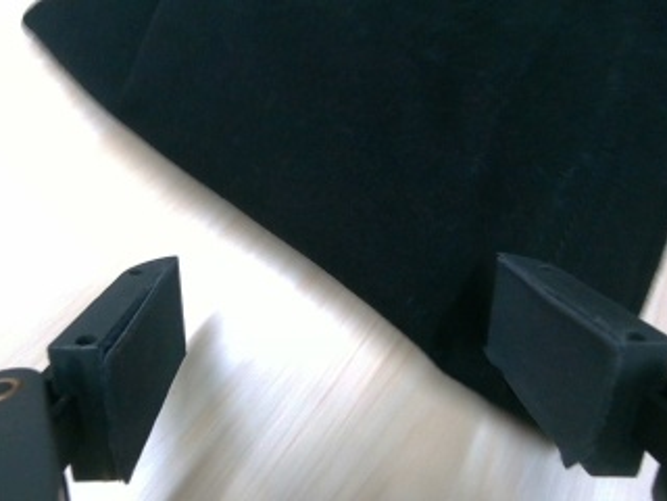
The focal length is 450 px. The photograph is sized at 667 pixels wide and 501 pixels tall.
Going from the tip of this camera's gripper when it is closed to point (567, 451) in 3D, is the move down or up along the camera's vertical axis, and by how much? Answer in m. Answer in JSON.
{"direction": "down", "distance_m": 0.026}

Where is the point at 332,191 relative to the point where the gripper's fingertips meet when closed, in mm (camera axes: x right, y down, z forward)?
(-2, -27, 36)

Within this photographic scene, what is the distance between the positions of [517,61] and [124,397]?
0.173m

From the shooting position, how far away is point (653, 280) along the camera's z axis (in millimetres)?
142

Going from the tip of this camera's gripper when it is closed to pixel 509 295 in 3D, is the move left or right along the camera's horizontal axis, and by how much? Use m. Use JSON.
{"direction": "right", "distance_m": 0.036}

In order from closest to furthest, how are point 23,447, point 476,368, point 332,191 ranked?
point 23,447 < point 476,368 < point 332,191

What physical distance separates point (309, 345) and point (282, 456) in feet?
0.103

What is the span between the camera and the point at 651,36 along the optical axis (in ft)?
0.600

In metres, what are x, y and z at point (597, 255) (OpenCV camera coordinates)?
(0.079, 0.002, 0.142)

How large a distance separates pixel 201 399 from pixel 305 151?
87mm

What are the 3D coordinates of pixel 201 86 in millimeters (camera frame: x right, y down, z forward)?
(-49, -61, 164)

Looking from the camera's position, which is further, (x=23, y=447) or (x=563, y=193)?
(x=563, y=193)

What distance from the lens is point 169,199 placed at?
15.1cm

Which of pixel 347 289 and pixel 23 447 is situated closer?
pixel 23 447

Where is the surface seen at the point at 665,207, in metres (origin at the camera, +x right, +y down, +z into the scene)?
(0.108, -0.014, 0.155)

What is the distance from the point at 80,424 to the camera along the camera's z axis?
6.6 cm

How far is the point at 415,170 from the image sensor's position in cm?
15.4

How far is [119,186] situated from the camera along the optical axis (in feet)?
0.491

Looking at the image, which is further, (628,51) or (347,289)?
(628,51)

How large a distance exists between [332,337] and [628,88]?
0.142 metres

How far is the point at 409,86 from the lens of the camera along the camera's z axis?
167 mm

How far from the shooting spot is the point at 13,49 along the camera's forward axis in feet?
0.572

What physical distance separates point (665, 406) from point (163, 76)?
17.2 cm

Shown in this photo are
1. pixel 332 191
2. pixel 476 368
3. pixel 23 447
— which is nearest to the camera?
pixel 23 447

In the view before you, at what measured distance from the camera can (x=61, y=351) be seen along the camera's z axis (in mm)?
63

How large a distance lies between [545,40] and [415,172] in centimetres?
8.0

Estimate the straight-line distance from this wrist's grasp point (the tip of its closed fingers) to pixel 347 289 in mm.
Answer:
22
